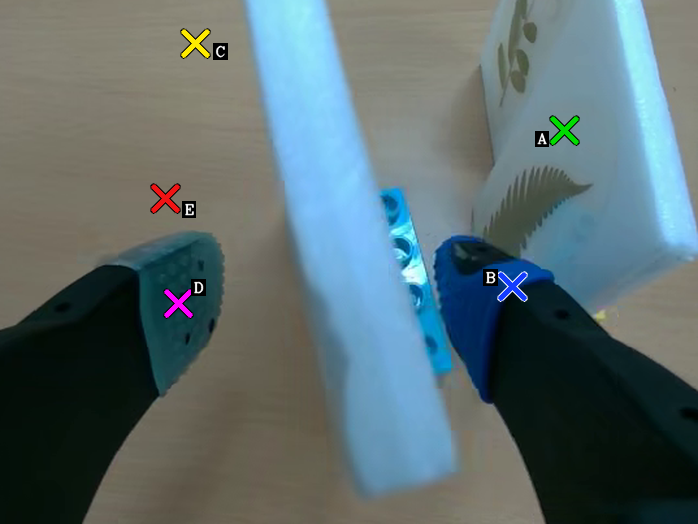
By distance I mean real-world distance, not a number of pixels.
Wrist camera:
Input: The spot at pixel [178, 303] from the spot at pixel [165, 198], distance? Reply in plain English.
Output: About 3.7 inches.
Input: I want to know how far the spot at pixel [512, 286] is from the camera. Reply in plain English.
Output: Somewhere near 4.1 inches.
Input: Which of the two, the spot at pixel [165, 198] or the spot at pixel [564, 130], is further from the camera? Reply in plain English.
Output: The spot at pixel [165, 198], it's more distant.
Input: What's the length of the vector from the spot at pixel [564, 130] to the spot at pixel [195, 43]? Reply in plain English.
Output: About 7.2 inches, straight-line.
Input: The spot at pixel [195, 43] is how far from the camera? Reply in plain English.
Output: Estimated at 9.1 inches.
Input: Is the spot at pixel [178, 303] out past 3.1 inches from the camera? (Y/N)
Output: Y
